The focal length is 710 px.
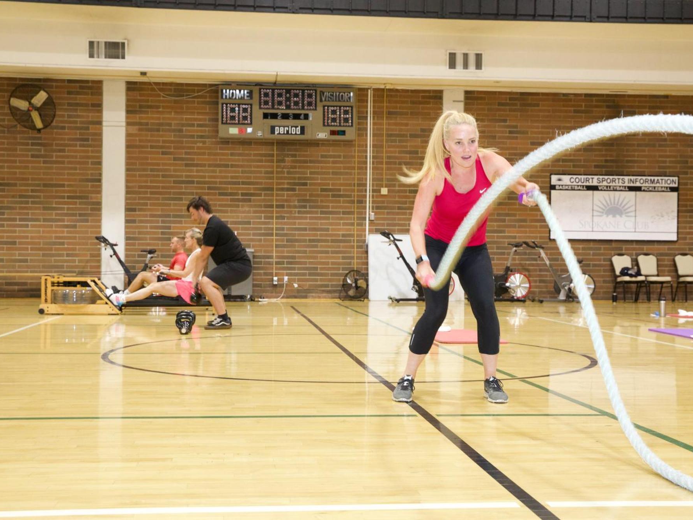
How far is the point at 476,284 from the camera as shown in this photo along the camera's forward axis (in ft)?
12.1

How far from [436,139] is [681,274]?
11.7m

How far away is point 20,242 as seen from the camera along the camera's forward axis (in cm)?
1241

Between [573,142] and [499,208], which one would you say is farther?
[499,208]

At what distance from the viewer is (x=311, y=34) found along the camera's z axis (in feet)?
39.7

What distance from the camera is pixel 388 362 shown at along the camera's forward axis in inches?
204

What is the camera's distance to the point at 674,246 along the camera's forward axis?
13834mm

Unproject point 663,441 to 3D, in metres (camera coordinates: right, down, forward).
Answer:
(1.28, 0.73, 2.90)

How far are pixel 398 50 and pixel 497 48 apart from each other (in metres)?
1.76

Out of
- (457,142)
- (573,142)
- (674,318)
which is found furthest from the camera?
(674,318)

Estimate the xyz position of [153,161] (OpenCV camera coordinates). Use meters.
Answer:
(-3.46, -1.77, 12.72)

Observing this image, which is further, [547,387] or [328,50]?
[328,50]

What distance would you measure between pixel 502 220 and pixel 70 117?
26.5ft

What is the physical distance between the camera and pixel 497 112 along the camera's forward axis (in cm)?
1353

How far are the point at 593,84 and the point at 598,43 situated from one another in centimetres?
70

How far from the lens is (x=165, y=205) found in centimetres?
1274

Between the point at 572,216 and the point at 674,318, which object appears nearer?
the point at 674,318

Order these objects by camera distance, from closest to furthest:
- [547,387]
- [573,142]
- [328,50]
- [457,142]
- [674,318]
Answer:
[573,142] → [457,142] → [547,387] → [674,318] → [328,50]

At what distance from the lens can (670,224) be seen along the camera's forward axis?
1382 cm

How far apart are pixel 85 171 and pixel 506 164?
10556 millimetres

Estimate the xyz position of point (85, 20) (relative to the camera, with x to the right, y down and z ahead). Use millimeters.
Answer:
(-4291, -3938, 11663)

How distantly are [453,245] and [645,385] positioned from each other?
1934 mm

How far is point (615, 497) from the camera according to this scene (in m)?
2.21
